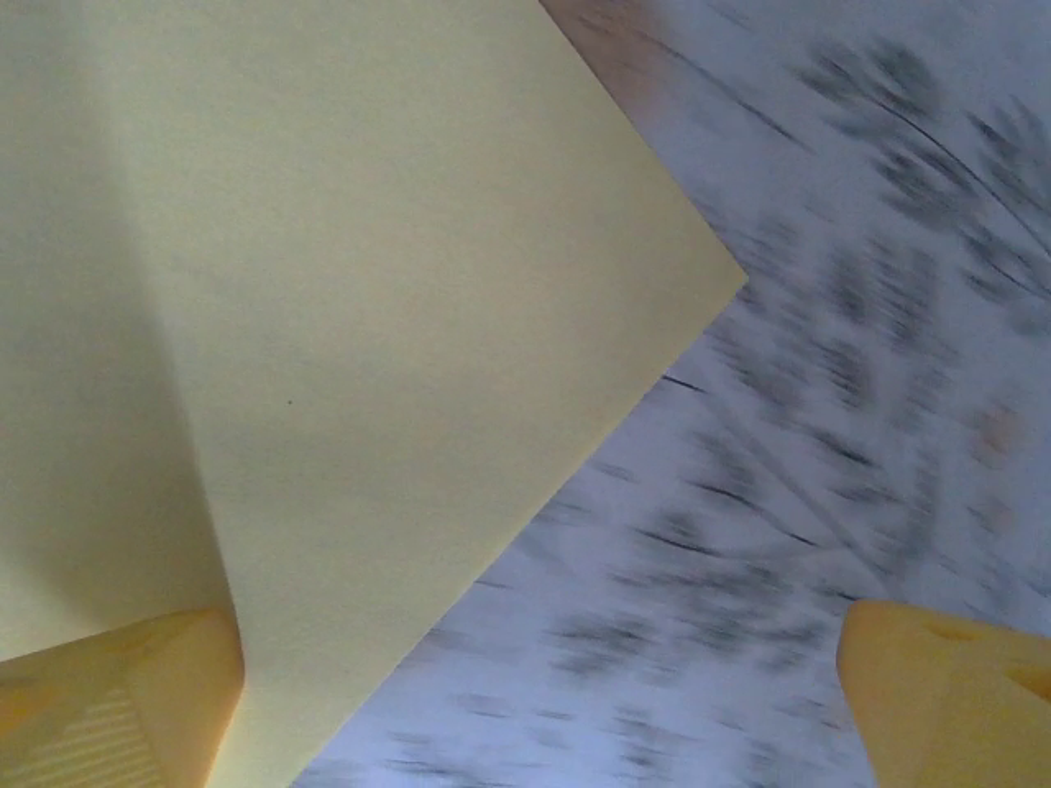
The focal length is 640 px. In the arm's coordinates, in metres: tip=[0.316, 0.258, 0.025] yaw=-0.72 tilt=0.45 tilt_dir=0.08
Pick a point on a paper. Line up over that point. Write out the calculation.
Paper: at (352, 263)
Going straight down, the gripper lands at: (513, 603)
Offset right in the picture: about -0.023 m
Offset up in the picture: about 0.054 m
Picture right, in the arm's axes = (cos(yaw), sin(yaw)) = (cos(-0.72), sin(-0.72)) = (0.752, -0.659)
Picture up, in the arm's axes = (-sin(yaw), cos(yaw)) = (0.659, 0.752)
Move = offset right * picture right + offset up * picture up = -0.023 * (0.752, -0.659) + 0.054 * (0.659, 0.752) = (0.018, 0.056) m
New position = tip + move = (0.316, 0.258) + (0.018, 0.056) = (0.334, 0.314) m
Distance to move = sqrt(0.018^2 + 0.056^2) = 0.059 m
Already lined up (within 0.02 m)? 0.059 >= 0.02, so no
